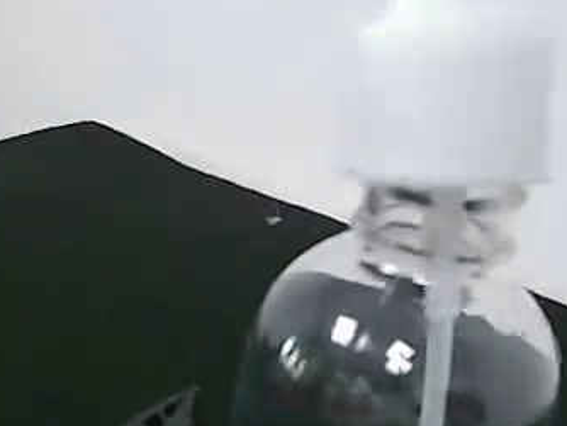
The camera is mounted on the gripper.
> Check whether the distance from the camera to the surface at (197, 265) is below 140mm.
no
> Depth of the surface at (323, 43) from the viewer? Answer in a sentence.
The camera sees the surface at (323, 43) at a depth of 402mm.
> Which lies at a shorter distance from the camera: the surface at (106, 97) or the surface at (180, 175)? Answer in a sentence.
Of the surface at (106, 97) and the surface at (180, 175), the camera is closer to the surface at (180, 175).
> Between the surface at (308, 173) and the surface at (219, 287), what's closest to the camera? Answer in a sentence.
Of the surface at (308, 173) and the surface at (219, 287), the camera is closer to the surface at (219, 287).
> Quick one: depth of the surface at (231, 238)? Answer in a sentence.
The distance between the camera and the surface at (231, 238) comes out to 362mm.
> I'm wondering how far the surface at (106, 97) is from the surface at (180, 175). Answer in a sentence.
The distance of the surface at (180, 175) from the surface at (106, 97) is about 108mm.
